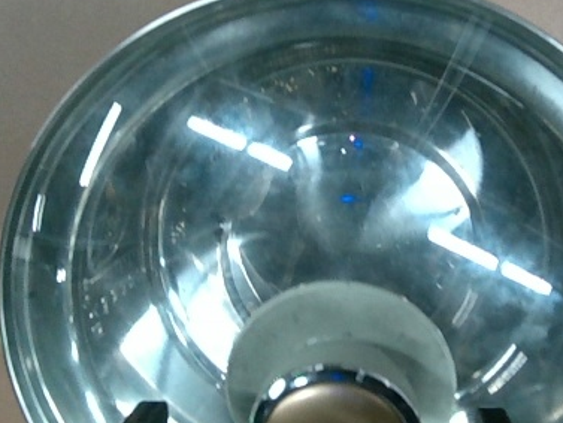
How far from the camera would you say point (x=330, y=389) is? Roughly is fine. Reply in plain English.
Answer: Around 6 inches.
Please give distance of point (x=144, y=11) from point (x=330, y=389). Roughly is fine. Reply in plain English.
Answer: The distance is about 10 inches.
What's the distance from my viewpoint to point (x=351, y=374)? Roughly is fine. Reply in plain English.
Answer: Close to 6 inches.
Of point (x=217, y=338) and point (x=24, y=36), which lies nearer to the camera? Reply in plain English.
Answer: Point (x=217, y=338) is closest.
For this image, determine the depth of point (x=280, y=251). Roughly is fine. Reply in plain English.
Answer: 11 inches or so.
